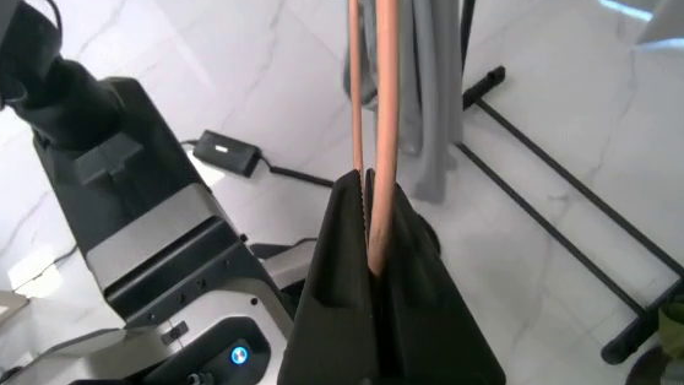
Depth-wise, how much farther is pixel column 477, row 106 than pixel column 493, row 249?
A: 8.7 cm B: 16.0 cm
Answer:
B
how far is pixel column 477, row 106 from pixel column 640, row 205 in real life
A: 50.3 cm B: 32.8 cm
Answer:
A
Tell me the distance between the camera and pixel column 513, row 237.
A: 60.3 cm B: 186.5 cm C: 328.0 cm D: 106.0 cm
Answer:
D
How much farther away does pixel column 53, row 213 sit than pixel column 640, row 205?
A: 14.8 cm B: 24.5 cm
Answer:
B
How far is pixel column 589, row 190 from me, looking through this camera?
A: 106.7 cm B: 53.7 cm
Answer:
A
Let me know the depth of pixel column 541, row 135.
A: 115.4 cm B: 213.4 cm
Answer:
A
